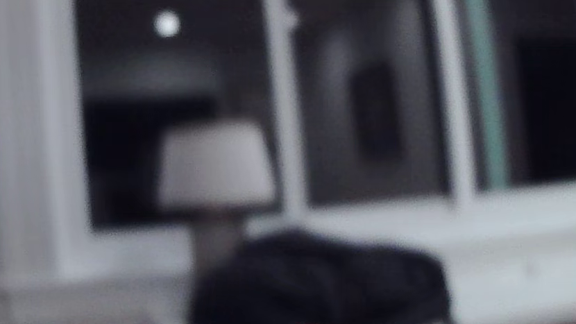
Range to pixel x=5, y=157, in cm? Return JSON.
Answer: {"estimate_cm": 189.5}
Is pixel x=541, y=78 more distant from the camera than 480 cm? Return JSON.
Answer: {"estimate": false}
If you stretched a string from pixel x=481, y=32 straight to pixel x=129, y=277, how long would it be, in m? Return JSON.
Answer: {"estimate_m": 1.184}
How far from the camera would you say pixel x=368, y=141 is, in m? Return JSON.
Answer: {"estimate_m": 2.222}
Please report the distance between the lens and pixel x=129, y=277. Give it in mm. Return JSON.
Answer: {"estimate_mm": 1893}
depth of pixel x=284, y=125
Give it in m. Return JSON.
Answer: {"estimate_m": 2.149}
